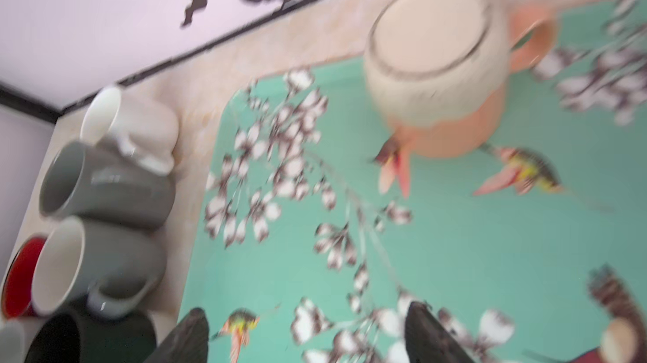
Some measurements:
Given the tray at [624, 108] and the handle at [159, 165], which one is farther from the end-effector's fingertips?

handle

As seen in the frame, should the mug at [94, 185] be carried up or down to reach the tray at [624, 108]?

up

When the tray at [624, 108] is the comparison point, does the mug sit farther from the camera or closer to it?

farther

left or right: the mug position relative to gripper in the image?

left

